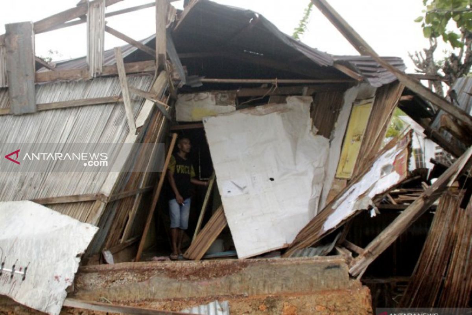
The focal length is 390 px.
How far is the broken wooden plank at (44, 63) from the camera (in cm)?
554.3
